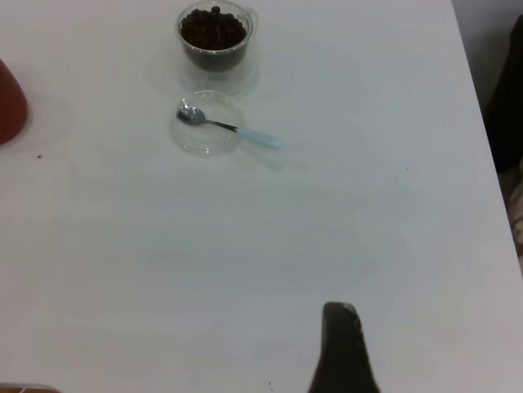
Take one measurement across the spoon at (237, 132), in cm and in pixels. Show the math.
True size ≈ 13.1 cm
Endpoints: (177, 110), (278, 148)
Size in pixels = √((278 − 177)² + (148 − 110)²) = 108 px
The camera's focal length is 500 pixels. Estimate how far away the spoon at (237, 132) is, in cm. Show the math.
Depth = focal length × true size / size in pixels = 500 × 13.1 / 108 = 60.6 cm
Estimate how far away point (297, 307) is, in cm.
47.8
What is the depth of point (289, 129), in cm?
58.7
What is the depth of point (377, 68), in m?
0.641
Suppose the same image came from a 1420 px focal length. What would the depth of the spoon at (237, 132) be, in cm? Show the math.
Depth = focal length × true size / size in pixels = 1420 × 13.1 / 108 = 172.2 cm
